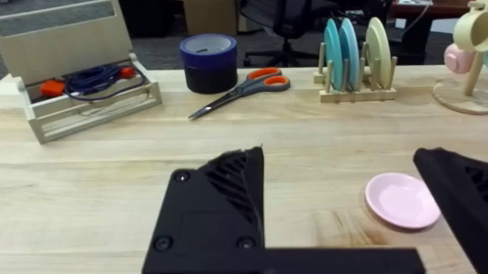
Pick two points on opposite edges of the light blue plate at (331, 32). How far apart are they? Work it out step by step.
Real size ≈ 10.6 cm
Opposite edges: (332, 19), (334, 88)
Size in pixels = √((334 - 332)² + (88 - 19)²) = 69 px
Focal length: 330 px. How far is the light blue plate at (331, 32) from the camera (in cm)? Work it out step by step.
Depth = focal length × real size / size in pixels = 330 × 10.6 / 69 = 50.7 cm
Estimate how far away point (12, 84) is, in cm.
61.5
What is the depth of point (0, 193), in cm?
39.9
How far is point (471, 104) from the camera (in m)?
0.525
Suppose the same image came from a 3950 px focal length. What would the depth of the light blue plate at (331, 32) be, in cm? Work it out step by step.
Depth = focal length × real size / size in pixels = 3950 × 10.6 / 69 = 606.8 cm
